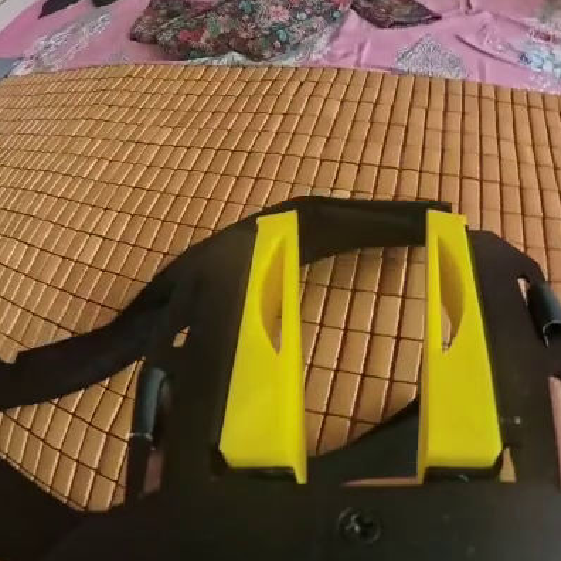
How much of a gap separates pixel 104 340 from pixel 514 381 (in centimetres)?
36.2

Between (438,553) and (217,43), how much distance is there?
686 millimetres

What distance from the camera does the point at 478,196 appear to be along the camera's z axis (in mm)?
368

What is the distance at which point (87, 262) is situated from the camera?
0.43 metres

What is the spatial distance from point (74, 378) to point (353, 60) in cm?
53.7

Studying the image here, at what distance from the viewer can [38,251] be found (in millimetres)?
459

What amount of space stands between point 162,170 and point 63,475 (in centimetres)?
35.2

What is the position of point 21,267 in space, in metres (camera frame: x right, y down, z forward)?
(-0.323, -0.006, 0.452)

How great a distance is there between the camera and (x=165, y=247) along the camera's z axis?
421 mm

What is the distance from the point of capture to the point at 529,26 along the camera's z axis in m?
0.51

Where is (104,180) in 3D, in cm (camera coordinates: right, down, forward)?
(-23.4, -12.1, 49.2)

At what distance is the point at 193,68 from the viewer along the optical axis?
0.59 m

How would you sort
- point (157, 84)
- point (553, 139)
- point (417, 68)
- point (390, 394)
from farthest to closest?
point (157, 84) > point (417, 68) > point (553, 139) > point (390, 394)

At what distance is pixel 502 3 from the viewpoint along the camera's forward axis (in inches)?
21.79

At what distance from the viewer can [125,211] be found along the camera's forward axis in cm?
45.7

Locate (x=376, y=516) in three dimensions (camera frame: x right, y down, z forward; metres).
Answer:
(0.012, 0.033, 0.050)

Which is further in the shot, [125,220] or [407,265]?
[125,220]

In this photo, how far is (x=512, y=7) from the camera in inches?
21.29

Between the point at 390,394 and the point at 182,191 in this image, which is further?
the point at 182,191

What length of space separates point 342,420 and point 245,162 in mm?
303

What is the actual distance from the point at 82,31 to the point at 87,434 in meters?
0.92

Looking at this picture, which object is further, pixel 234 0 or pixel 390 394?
pixel 234 0

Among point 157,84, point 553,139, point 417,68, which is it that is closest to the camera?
point 553,139
